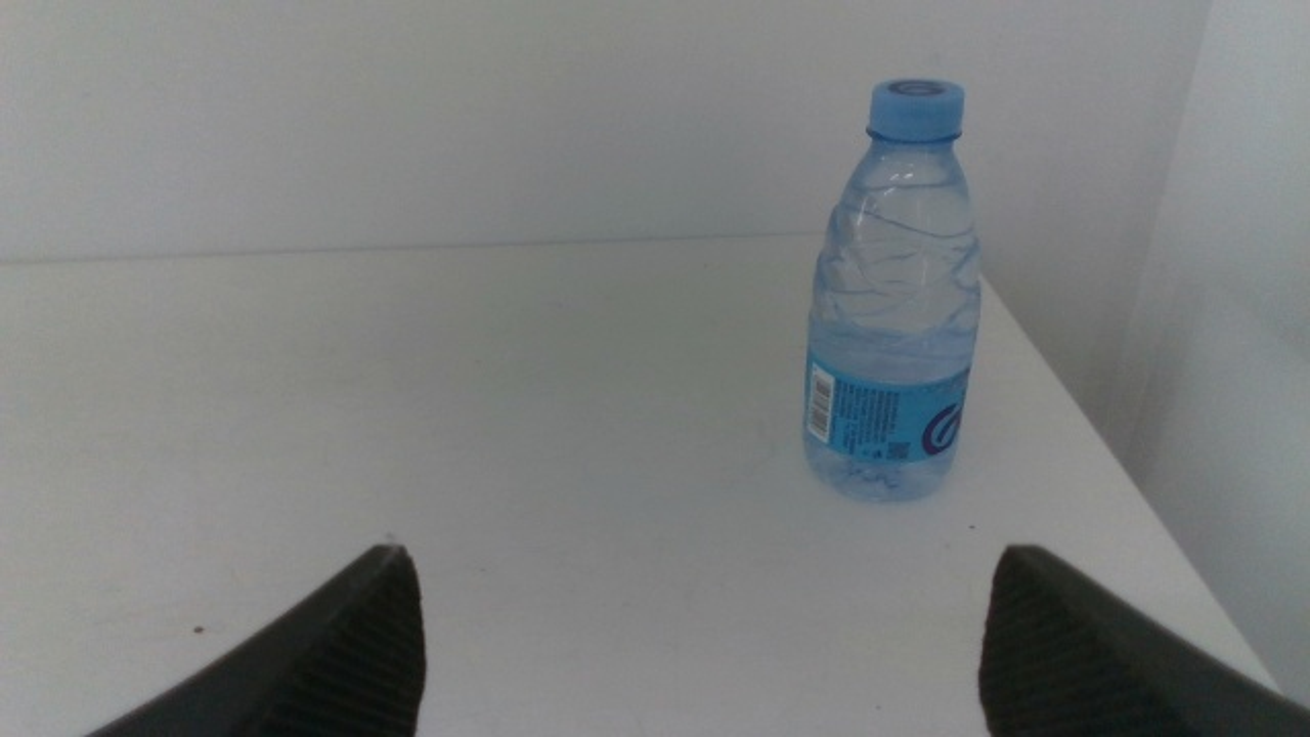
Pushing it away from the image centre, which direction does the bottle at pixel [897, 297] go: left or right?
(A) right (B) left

(A)

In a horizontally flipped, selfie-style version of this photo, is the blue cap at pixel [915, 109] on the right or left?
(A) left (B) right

(A)

